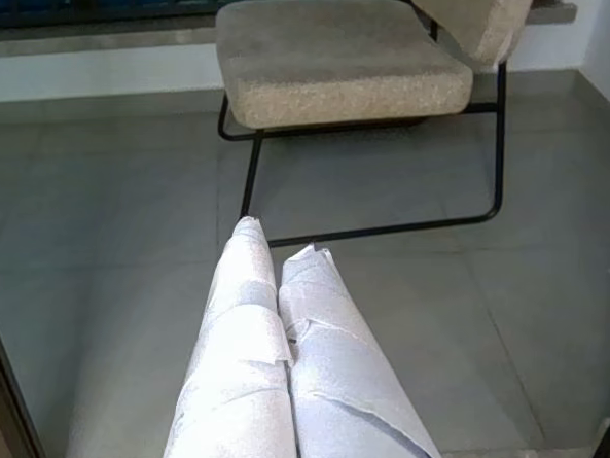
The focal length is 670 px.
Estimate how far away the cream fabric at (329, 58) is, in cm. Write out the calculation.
Physical size ≈ 52.3 cm
Endpoints: (221, 67), (444, 50)
Apparent size = sqrt((444 - 221)^2 + (67 - 50)^2) = 224 px
Depth = focal length * physical size / apparent size = 670 * 52.3 / 224 = 156.4 cm
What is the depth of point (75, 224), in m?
1.792
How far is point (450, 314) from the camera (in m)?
1.482
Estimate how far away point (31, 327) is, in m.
1.523
